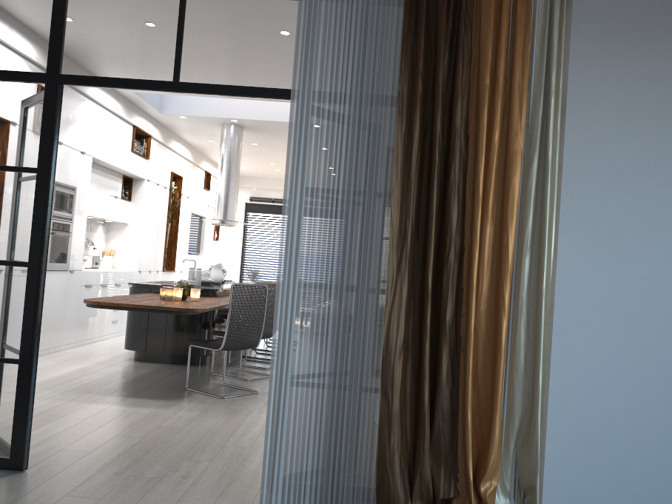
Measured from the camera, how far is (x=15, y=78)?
3612mm

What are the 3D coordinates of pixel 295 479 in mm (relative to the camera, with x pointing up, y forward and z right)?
(-1110, 3225, -197)

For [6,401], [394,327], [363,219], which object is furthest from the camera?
[6,401]

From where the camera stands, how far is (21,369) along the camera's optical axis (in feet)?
11.7

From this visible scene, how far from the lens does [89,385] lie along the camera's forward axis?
19.4 ft

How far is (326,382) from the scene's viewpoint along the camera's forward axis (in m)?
3.21

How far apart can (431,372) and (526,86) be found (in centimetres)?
146

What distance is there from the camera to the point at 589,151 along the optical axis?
3.25 m

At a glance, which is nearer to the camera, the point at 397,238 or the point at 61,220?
the point at 397,238

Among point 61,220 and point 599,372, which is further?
point 61,220

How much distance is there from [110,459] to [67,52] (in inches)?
91.2

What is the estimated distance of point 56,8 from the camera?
3.61m

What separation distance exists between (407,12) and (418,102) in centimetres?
45

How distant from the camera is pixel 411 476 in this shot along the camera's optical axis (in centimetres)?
307

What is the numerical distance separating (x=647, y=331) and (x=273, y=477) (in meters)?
1.97

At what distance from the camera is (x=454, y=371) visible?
3.13 metres

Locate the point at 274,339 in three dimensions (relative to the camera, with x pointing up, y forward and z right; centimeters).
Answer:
(-43, 327, -30)

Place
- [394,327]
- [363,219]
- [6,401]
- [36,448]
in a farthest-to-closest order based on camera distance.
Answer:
[36,448] > [6,401] > [363,219] > [394,327]

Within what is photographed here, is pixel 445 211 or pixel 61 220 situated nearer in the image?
pixel 445 211

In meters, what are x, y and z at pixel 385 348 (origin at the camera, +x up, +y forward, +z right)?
(-0.44, 3.04, 0.23)

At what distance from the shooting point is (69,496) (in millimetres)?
3232

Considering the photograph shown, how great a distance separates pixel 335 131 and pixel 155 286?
4.69m

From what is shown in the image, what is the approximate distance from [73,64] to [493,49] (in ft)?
7.38
